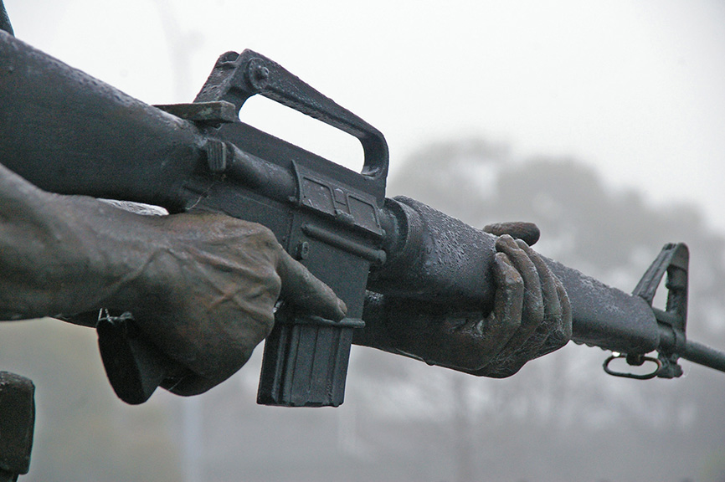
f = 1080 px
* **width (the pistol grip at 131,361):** 1.7 in
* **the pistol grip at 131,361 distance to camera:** 32.9 in
